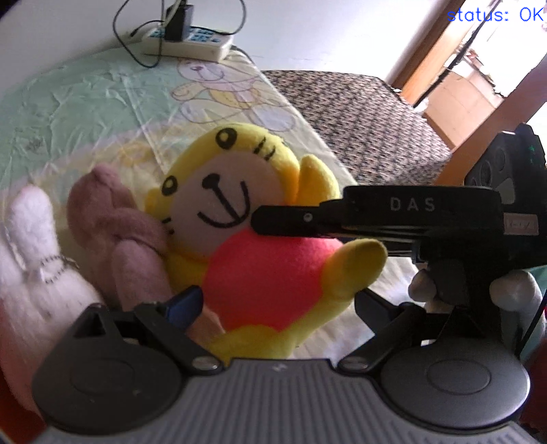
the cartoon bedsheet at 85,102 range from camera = 24 cm
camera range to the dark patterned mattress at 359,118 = 64 cm
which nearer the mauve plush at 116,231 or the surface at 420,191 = the surface at 420,191
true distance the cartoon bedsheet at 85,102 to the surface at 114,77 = 7 cm
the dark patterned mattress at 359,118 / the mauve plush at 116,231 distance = 67 cm
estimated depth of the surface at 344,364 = 6 cm
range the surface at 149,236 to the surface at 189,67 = 33 cm
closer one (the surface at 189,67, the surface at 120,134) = the surface at 120,134
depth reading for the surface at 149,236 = 15 cm
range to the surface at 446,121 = 176 cm
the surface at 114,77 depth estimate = 28 cm
